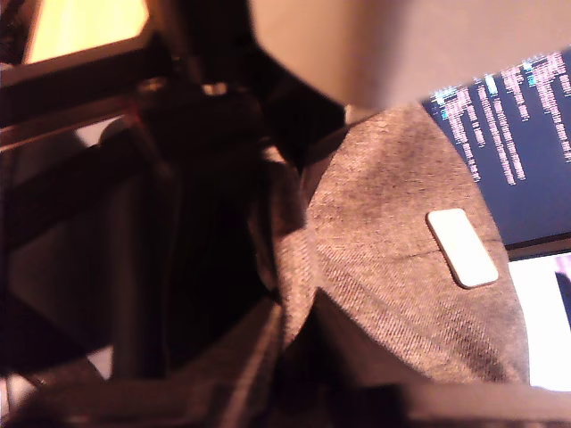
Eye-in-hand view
- How much further away from here is the spot at (114, 345) than the spot at (48, 392)? Report lengths in centimeters. Roughly is fine.
- About 16 centimetres further away.
- How much further away from here is the spot at (546, 324) than the spot at (38, 292)? Report lengths in centimeters. Roughly is fine.
- About 28 centimetres further away.
- How much further away from here is the spot at (551, 234) than the spot at (331, 373)? Report lengths in centimeters. Roughly is fine.
- About 40 centimetres further away.
- From the camera, how far is the spot at (440, 110)? Report lengths in centimeters. Roughly is fine.
- I'd estimate 53 centimetres.
- How far is the spot at (38, 292) to the spot at (331, 373)? Report lengths in centimeters. Roughly is fine.
- Straight line: 17 centimetres.
- Please give distance of the spot at (114, 345) from the spot at (551, 234). Report lengths in centimeters. Roughly is fine.
- They're about 50 centimetres apart.
- Give the 3D distance separating the spot at (440, 110) and the spot at (48, 392). Report lengths in centimeters. Roughly is fine.
- Close to 55 centimetres.
